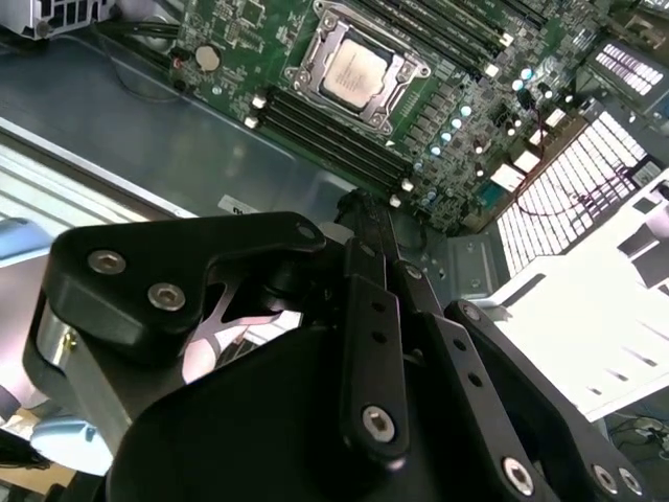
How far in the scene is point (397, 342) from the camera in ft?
0.28

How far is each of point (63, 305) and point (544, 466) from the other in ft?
0.33

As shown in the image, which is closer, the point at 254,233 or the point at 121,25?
the point at 254,233

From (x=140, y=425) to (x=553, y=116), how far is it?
1.144 ft

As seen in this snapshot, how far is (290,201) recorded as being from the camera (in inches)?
13.40

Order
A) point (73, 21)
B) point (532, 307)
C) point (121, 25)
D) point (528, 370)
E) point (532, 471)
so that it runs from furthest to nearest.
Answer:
point (121, 25) > point (73, 21) > point (532, 307) > point (528, 370) > point (532, 471)

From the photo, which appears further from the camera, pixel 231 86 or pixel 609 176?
pixel 231 86

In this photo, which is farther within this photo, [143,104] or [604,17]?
[143,104]

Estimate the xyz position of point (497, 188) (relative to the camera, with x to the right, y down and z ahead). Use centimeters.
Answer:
(14.5, -5.2, 36.7)

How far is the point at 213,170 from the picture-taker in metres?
0.32

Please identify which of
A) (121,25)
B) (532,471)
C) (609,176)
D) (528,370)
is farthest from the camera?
(121,25)

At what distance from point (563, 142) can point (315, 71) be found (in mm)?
202

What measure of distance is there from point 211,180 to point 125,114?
0.09 meters

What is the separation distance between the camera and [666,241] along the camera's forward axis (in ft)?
1.27

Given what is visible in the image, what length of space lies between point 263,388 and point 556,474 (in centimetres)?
6.2

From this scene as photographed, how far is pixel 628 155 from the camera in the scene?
23.6 cm

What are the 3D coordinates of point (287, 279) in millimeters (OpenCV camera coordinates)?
(-12, 9, 110)

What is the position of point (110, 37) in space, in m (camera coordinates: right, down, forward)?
(-0.201, -0.190, 0.369)

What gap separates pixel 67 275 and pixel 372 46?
1.006ft

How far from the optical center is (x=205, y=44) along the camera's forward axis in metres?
0.34

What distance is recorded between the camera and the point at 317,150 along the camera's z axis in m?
0.38

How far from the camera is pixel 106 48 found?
1.148 ft

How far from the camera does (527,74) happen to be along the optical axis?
1.013 ft
